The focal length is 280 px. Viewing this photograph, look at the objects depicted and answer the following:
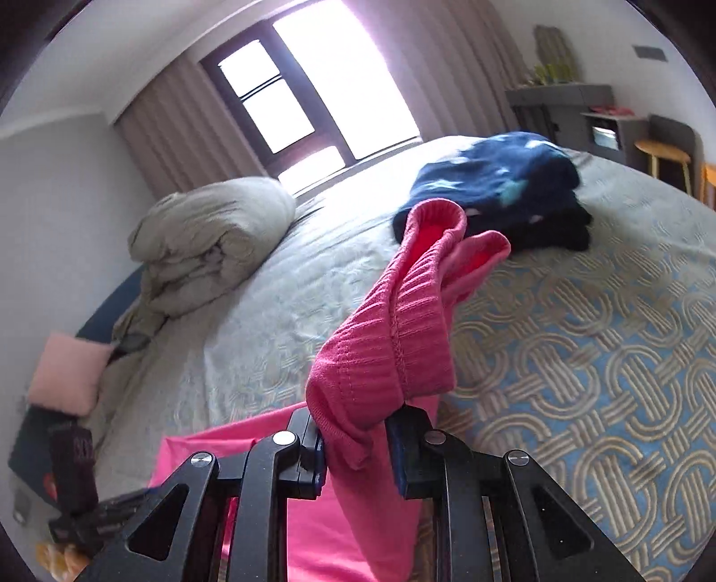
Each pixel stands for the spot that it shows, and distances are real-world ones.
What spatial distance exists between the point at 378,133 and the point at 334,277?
1.837 meters

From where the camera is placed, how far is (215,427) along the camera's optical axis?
1.223 feet

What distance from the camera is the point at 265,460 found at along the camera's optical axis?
67mm

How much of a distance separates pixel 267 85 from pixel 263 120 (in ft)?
1.039

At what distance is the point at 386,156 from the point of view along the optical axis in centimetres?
181.3

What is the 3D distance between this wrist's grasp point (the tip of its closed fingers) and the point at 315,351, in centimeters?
26.2

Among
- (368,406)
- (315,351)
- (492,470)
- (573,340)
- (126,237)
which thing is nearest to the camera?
(492,470)

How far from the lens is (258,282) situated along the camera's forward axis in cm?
74.6

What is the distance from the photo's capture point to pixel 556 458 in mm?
141

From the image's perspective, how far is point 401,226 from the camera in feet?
1.093

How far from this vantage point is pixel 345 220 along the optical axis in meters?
0.755

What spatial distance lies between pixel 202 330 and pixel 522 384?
0.789 metres

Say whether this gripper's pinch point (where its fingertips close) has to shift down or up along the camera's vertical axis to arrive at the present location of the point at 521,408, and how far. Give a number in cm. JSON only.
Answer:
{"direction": "down", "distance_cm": 4.1}

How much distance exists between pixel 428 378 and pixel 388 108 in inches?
88.24

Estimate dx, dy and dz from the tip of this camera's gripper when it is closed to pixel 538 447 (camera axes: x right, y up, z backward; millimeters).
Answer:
(132, -63, -27)

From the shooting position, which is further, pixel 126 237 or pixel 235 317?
pixel 126 237

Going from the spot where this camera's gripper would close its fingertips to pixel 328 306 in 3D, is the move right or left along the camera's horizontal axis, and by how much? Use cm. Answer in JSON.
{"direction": "left", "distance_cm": 5.2}

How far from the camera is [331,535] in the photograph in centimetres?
17.3

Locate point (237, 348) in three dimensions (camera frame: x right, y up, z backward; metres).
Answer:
(-0.249, -0.073, -0.526)

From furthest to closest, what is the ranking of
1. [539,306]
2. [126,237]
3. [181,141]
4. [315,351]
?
[181,141] > [126,237] > [315,351] > [539,306]

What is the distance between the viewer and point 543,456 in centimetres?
14.8

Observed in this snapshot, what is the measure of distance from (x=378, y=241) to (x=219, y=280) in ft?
1.895

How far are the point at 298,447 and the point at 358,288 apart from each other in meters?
0.382

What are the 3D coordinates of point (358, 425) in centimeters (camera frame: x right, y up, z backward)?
(0.0, -3.6, -8.4)

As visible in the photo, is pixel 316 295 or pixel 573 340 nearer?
pixel 573 340

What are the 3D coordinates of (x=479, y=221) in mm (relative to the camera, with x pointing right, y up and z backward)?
(152, 115, -310)

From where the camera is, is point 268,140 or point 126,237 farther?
point 268,140
